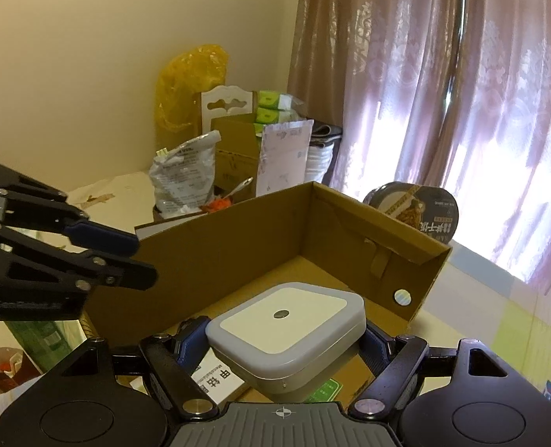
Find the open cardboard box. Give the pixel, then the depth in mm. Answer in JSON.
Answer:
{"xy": [245, 247], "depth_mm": 352}

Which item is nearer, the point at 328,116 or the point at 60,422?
the point at 60,422

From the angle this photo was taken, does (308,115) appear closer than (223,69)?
No

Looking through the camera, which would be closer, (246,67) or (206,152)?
(206,152)

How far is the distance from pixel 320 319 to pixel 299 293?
0.088 ft

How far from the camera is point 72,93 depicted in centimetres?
102.1

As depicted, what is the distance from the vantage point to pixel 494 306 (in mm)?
384

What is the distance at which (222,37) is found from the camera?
4.671ft

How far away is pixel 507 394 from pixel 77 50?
5.142 feet

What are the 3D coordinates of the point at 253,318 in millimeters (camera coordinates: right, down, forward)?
(-10, 41, 121)

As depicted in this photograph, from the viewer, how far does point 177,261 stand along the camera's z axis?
0.28 m

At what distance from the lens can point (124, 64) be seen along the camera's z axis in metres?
1.13

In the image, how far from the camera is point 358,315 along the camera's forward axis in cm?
10.5

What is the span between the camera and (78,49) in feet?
3.06

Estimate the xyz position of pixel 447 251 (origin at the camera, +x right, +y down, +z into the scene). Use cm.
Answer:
(19.2, 2.8, 28.5)

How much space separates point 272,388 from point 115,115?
5.012 ft

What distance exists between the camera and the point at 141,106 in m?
1.31

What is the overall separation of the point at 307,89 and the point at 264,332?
6.100 ft
